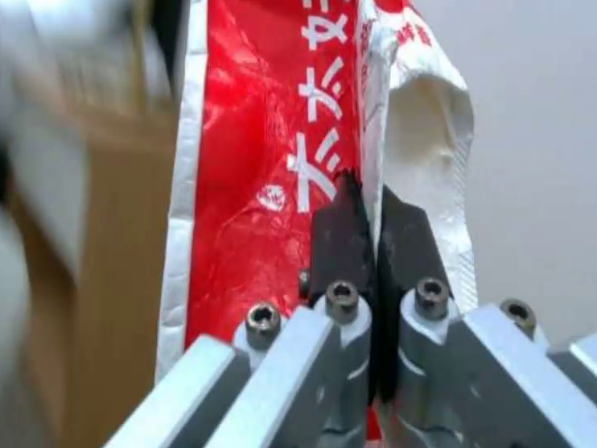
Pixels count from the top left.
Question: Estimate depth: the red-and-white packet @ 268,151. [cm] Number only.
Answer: 15.5

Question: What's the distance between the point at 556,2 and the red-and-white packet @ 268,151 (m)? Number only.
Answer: 0.472

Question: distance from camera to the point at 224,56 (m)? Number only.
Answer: 0.159

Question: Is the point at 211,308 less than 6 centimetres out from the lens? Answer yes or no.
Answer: No.

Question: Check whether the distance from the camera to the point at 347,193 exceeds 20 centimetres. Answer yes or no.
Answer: No.

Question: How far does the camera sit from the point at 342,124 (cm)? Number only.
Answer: 15.4

